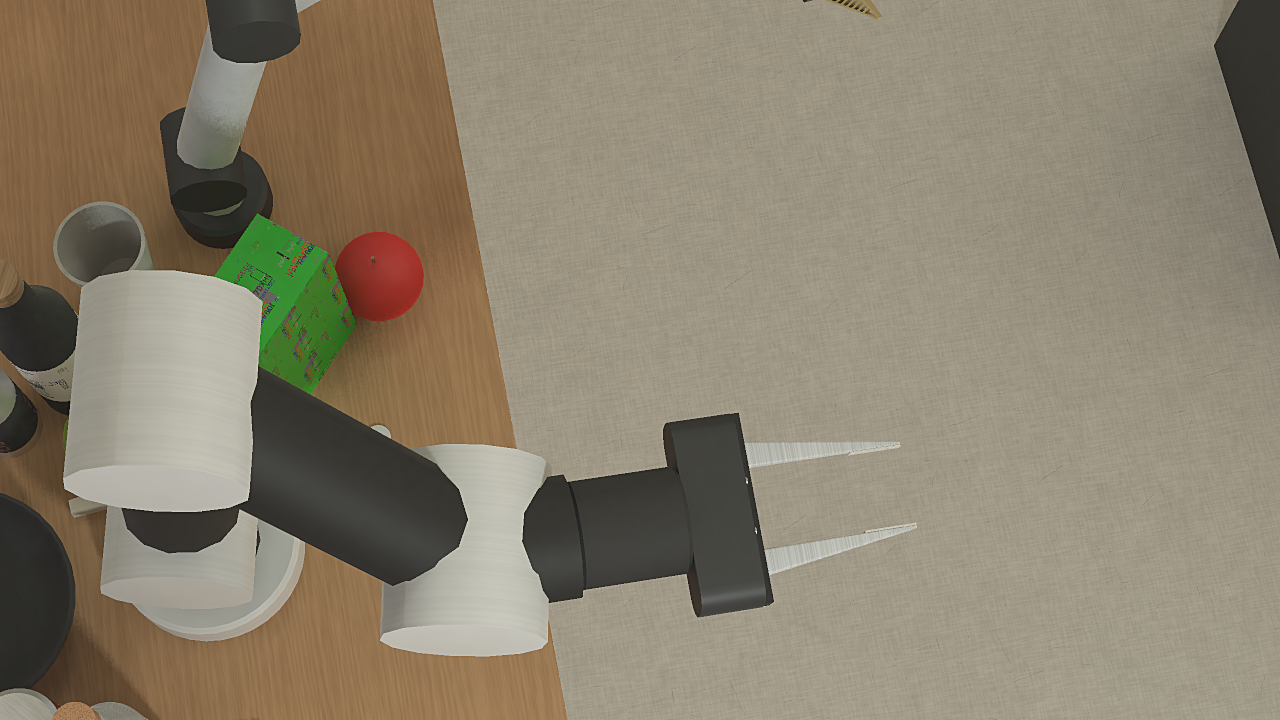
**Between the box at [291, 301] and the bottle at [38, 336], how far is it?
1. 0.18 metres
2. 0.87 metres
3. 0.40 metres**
1

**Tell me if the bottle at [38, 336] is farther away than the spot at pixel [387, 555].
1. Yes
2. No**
1

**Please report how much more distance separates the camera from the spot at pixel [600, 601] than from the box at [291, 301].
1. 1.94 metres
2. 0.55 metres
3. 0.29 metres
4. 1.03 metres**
4

